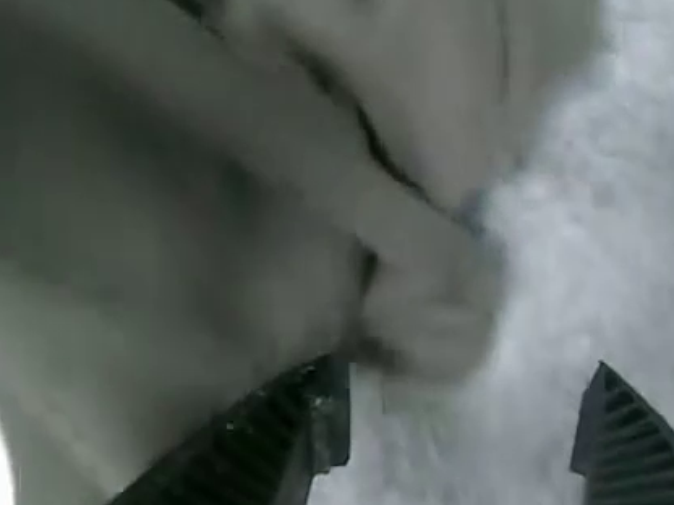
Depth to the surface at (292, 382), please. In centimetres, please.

12.2 cm.

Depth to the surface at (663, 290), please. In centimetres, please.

13.3 cm.

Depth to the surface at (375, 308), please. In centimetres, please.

12.9 cm.

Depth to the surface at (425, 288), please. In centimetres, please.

12.6 cm.

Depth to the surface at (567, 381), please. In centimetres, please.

14.1 cm.

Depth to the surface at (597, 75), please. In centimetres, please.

11.9 cm.

